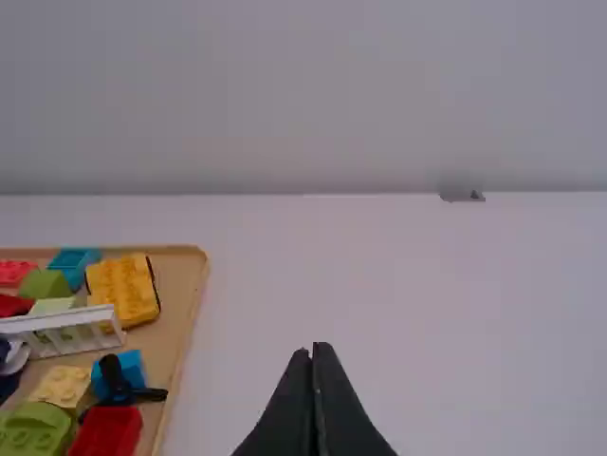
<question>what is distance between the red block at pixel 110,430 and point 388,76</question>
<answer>Approx. 494 mm.</answer>
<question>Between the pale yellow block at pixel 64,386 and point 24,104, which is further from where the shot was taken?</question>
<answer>Point 24,104.</answer>
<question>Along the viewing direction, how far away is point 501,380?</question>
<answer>Approx. 300 mm.</answer>
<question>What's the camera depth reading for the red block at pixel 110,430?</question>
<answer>Approx. 237 mm.</answer>
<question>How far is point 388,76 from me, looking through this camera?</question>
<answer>Approx. 506 mm.</answer>
